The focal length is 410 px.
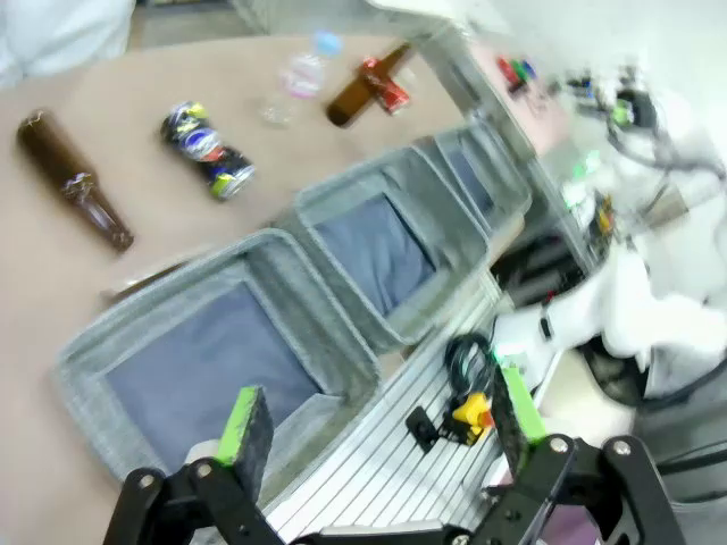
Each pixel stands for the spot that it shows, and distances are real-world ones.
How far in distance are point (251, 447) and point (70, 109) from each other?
19.56 inches

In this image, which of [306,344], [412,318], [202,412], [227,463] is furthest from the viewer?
[412,318]

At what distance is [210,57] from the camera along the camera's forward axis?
1.803ft

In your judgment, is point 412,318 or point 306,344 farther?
point 412,318

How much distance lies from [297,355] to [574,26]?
3.316m

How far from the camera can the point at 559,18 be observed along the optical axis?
2508 mm

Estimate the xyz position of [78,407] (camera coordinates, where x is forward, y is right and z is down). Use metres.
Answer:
(0.259, -0.225, 0.101)

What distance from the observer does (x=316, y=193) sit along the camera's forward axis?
49.6 cm

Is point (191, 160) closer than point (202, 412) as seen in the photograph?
No

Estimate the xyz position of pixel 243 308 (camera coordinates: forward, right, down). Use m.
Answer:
(0.462, -0.139, 0.034)

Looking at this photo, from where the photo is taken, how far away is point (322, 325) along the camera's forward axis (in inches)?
18.72

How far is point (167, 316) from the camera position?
39.7cm

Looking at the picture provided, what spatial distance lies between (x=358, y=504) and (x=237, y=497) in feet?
2.029

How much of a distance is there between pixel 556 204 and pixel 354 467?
1610mm

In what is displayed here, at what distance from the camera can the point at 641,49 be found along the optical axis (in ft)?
7.266

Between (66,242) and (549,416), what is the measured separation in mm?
1060

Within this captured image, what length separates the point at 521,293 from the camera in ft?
6.832

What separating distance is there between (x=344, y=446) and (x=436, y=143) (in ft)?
1.788

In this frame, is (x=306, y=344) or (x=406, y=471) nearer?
(x=306, y=344)

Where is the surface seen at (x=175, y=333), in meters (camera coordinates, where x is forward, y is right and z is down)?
(0.398, -0.197, 0.057)

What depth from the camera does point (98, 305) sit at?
35.8 centimetres

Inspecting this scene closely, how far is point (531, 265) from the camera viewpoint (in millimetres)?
2137

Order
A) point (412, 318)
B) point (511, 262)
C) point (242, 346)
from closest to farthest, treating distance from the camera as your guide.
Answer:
point (242, 346)
point (412, 318)
point (511, 262)
